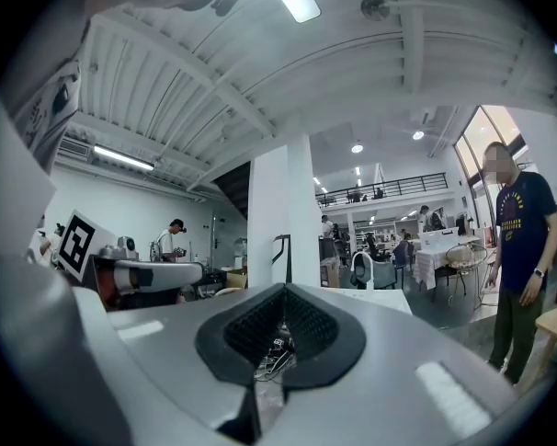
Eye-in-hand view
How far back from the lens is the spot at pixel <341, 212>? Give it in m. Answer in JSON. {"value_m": 6.31}
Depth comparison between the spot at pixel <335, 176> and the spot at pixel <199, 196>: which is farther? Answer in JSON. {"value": "spot at pixel <335, 176>"}
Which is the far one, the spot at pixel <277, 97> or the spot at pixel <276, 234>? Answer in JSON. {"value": "spot at pixel <276, 234>"}
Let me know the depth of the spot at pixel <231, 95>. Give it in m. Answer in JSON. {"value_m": 1.12}
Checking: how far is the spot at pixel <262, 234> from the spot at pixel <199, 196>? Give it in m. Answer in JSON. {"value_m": 2.72}
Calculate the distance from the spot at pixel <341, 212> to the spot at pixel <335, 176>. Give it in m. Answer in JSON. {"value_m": 2.07}
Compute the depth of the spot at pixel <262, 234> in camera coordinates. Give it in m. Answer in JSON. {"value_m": 2.11}
